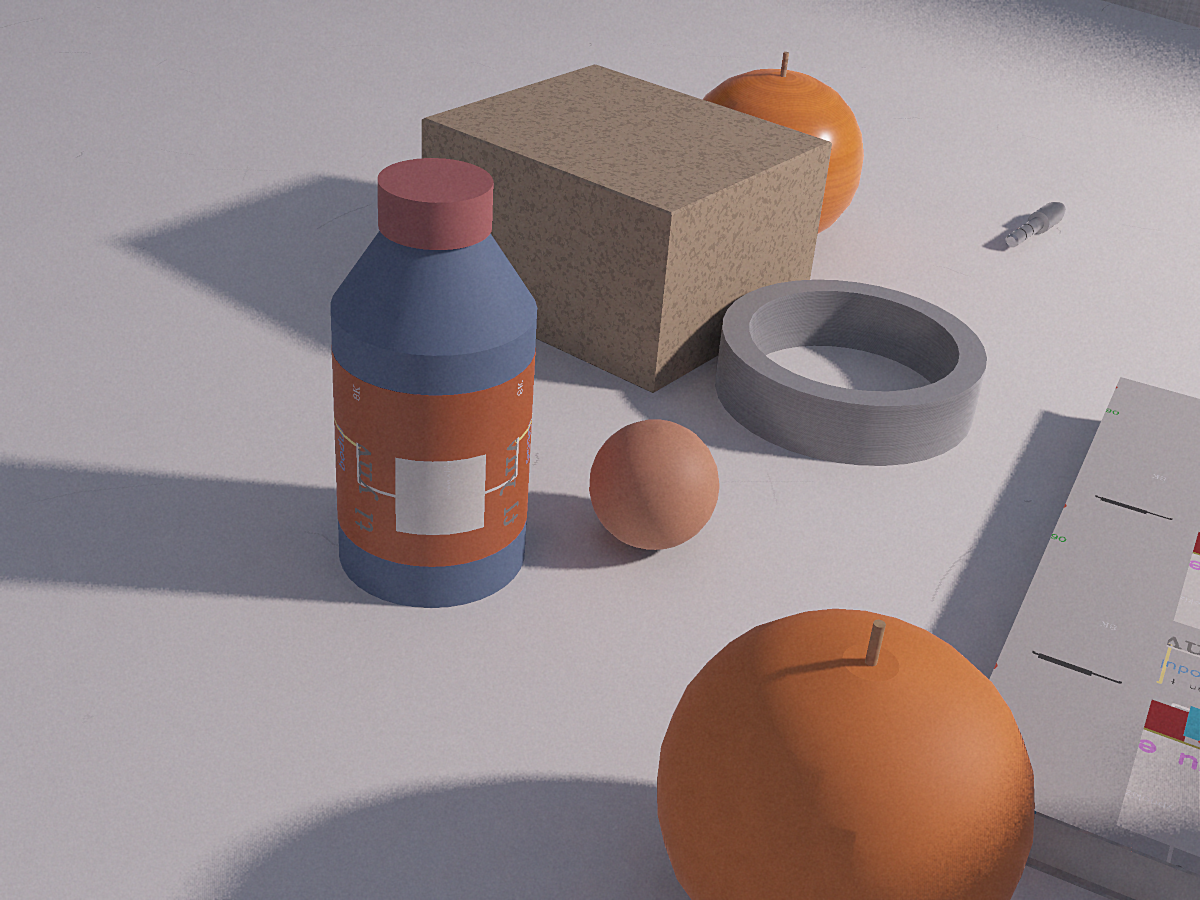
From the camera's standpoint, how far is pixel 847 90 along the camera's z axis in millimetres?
837

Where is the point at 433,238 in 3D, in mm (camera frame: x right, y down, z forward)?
(-42, -54, 369)

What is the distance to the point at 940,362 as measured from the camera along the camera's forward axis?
1.778 ft

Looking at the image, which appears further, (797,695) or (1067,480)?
(1067,480)

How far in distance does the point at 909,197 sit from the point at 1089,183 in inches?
4.13

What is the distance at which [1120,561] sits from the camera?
43.0 cm

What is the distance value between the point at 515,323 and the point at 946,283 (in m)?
0.299

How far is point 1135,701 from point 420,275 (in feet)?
0.709

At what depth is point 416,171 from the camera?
38.0 centimetres

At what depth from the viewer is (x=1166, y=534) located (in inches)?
17.45

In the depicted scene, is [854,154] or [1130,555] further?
[854,154]

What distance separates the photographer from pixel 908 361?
559mm

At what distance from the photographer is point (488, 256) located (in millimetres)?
381

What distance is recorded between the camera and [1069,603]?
0.411 m

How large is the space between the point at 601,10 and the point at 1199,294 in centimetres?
45.7

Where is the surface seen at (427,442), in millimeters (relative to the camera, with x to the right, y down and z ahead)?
(-46, -2, 386)

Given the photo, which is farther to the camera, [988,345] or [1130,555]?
[988,345]
